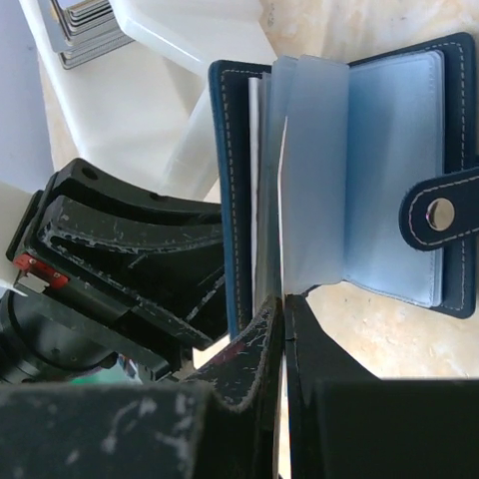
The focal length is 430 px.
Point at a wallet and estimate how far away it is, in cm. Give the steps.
Location: (356, 129)
Endpoints: (352, 62), (371, 290)
Apparent size = √((371 − 352)² + (290 − 62)²) = 229 px
Physical size ≈ 8.8 cm
Depth = focal length × physical size / apparent size = 430 × 8.8 / 229 = 16.5 cm
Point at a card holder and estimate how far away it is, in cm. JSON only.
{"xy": [453, 207], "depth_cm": 12.4}
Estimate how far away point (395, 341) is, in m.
0.209
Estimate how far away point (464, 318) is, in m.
0.177
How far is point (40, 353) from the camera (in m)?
0.199
